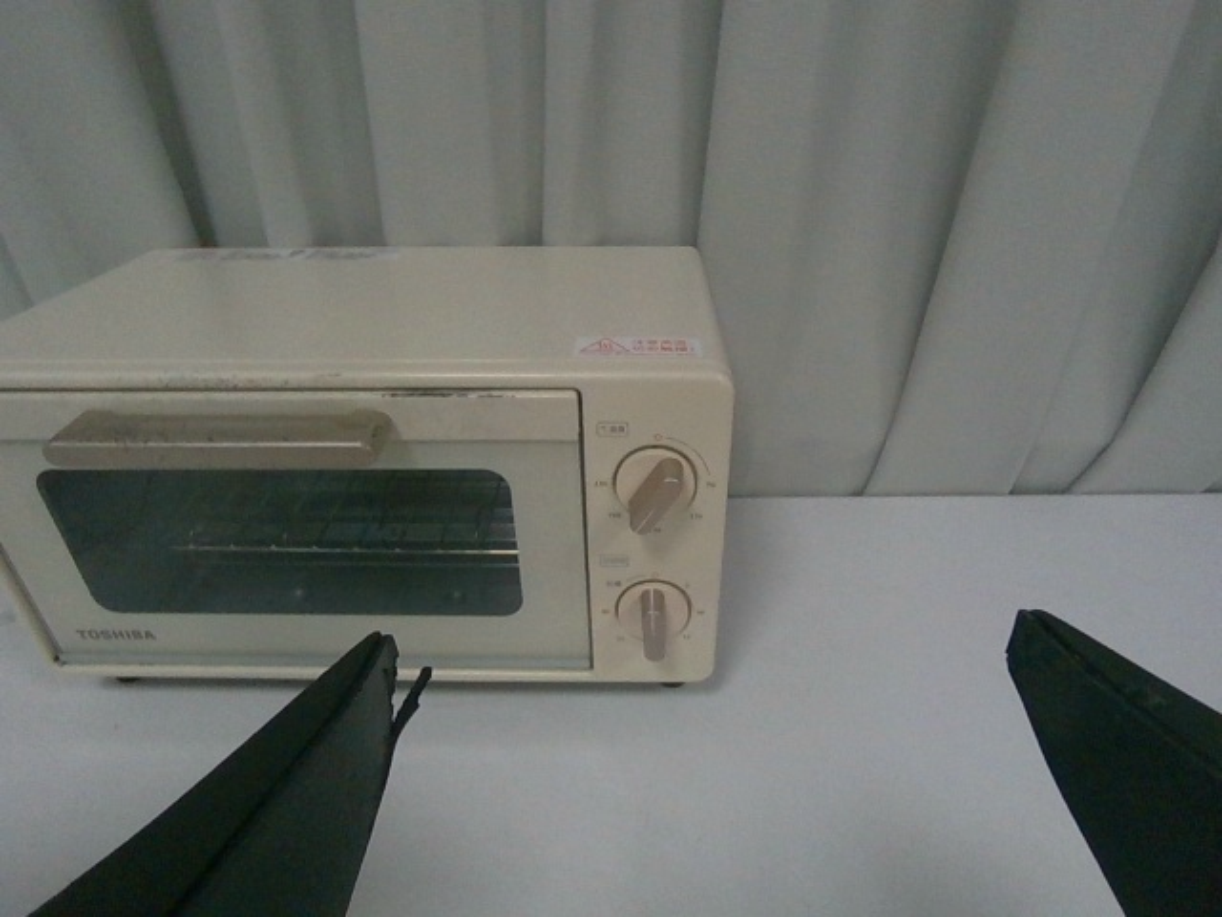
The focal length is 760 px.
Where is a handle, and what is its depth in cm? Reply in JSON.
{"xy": [104, 438], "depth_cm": 30.5}
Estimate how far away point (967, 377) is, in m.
0.513
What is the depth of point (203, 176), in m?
0.487
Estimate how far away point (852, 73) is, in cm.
42.3
